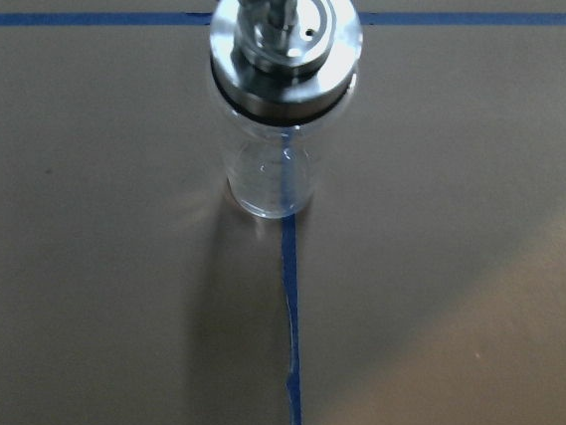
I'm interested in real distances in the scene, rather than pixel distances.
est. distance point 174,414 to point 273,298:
0.10 meters
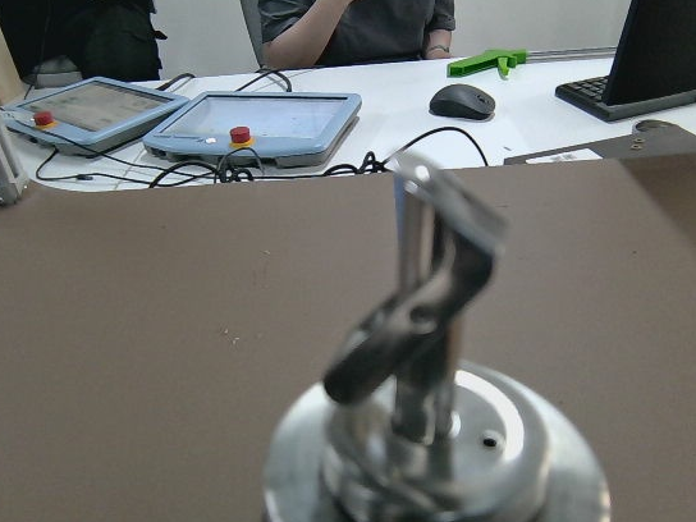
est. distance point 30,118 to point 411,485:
1.04 meters
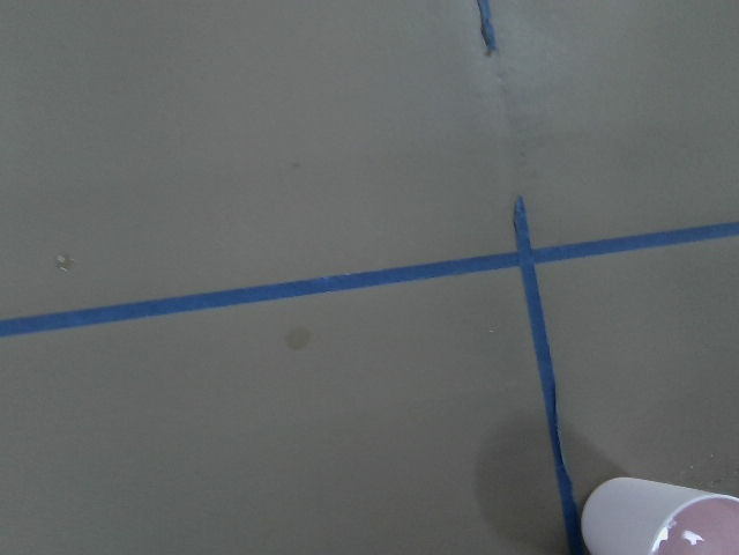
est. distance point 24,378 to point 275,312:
0.15 meters
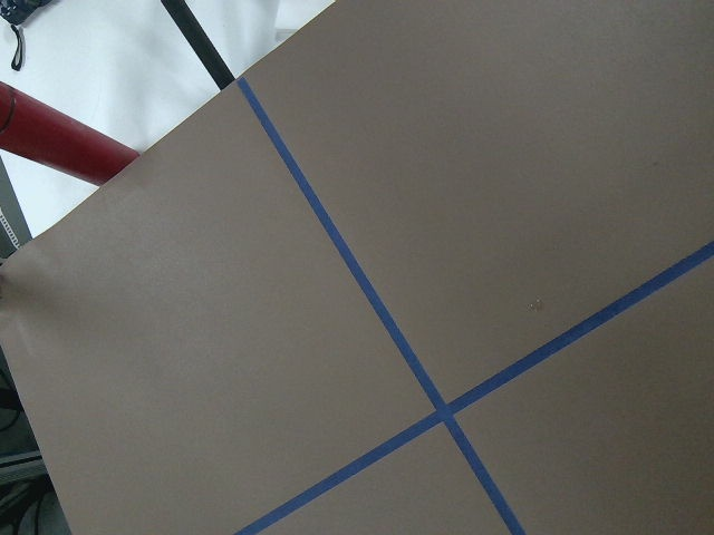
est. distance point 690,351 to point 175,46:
0.69 meters
